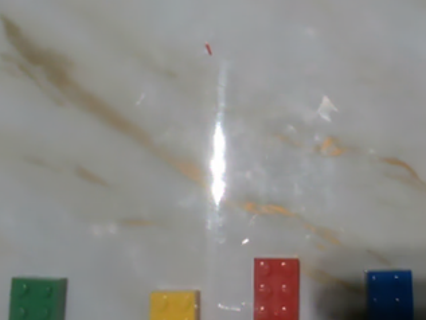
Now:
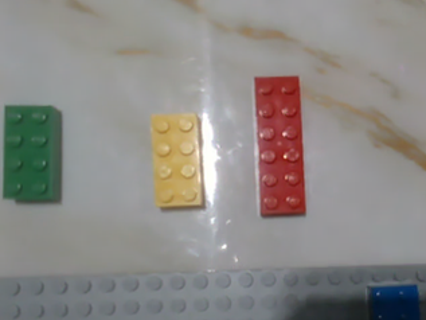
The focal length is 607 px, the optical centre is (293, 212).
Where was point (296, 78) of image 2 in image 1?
[295, 260]
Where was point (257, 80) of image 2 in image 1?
[256, 260]
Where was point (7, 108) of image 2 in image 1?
[14, 280]
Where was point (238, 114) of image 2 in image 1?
[237, 283]
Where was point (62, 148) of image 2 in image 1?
[65, 314]
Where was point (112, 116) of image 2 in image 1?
[114, 284]
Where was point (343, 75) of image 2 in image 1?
[342, 253]
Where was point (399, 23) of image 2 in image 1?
[401, 203]
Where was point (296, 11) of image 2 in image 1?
[299, 187]
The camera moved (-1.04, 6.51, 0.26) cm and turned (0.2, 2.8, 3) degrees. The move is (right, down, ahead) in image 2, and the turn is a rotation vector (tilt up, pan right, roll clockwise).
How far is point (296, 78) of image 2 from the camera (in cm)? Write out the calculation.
In image 1: (295, 260)
Lens distortion: small
Corrected for the turn = (295, 260) rotated by (-0.2, -2.8, -3) degrees = (268, 263)
Shift in y = 263 - 78 = 185 px
Pixels from centre = 263 - 212 = 51 px
Depth = (focal length · move down - pixels from centre · move ahead) / shift = (607 · 6.51 - 51 · 0.26) / 185 = (3951.57 - 13.26) / 185 = 3938.31 / 185 = 21.3 cm
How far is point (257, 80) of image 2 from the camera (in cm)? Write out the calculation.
In image 1: (256, 260)
Lens distortion: small
Corrected for the turn = (256, 260) rotated by (-0.2, -2.8, -3) degrees = (229, 265)
Shift in y = 265 - 80 = 185 px
Pixels from centre = 265 - 212 = 53 px
Depth = (focal length · move down - pixels from centre · move ahead) / shift = (607 · 6.51 - 53 · 0.26) / 185 = (3951.57 - 13.78) / 185 = 3937.79 / 185 = 21.3 cm
